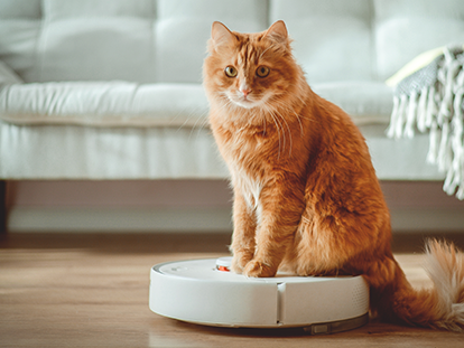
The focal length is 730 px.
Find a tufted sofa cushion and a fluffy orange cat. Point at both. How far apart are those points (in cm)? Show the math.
Tufted sofa cushion: pixel (99, 12), depth ~ 220.3 cm
Fluffy orange cat: pixel (316, 187), depth ~ 113.4 cm
Difference in the image plane ~ 74.7 cm
Depth difference = 220.3 - 113.4 = 106.9 cm
Distance = sqrt(difference in the image plane**2 + depth difference**2) = sqrt(74.7**2 + 106.9**2) = 130.4 cm
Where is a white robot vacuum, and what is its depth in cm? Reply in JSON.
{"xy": [257, 299], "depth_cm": 107.7}
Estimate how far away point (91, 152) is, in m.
1.691
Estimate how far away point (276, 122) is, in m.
1.137
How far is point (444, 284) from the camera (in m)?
1.134
